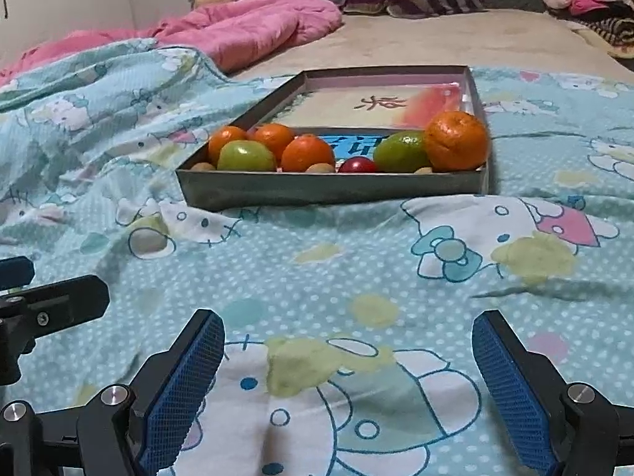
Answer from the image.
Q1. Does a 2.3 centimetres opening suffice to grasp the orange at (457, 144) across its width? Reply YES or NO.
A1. NO

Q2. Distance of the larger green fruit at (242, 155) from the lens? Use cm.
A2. 27.0 centimetres

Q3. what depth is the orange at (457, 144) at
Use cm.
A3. 21.3 centimetres

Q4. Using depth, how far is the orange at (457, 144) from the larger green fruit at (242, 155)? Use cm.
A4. 15.1 centimetres

